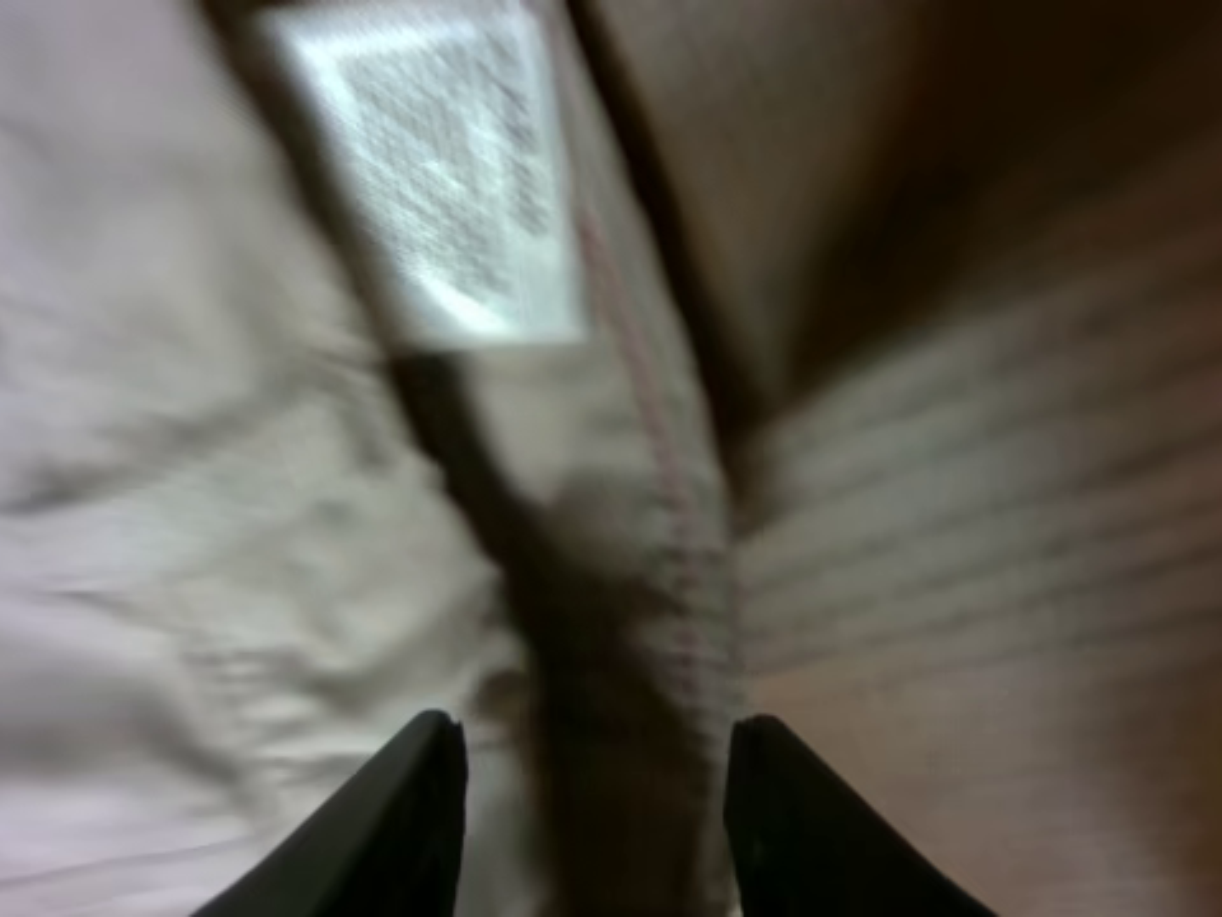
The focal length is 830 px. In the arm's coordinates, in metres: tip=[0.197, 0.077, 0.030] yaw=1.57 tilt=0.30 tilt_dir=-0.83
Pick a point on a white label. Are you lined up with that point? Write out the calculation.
White label: pixel (423, 77)
Where the gripper would land: (655, 527)
Offset right in the picture ≈ -0.032 m
Offset up in the picture ≈ 0.062 m
Picture right, in the arm's axes = (cos(yaw), sin(yaw)) = (cos(1.57), sin(1.57)) = (0.001, 1.000)
Picture up, in the arm's axes = (-sin(yaw), cos(yaw)) = (-1.000, 0.001)
Move = offset right × picture right + offset up × picture up = -0.032 × (0.001, 1.000) + 0.062 × (-1.000, 0.001) = (-0.062, -0.032) m
Goal = tip + move = (0.197, 0.077) + (-0.062, -0.032) = (0.135, 0.045) m
Length of the move = √((-0.062)² + (-0.032)²) = 0.070 m
Lined up (within 0.02 m)? 0.070 ≥ 0.02, so no
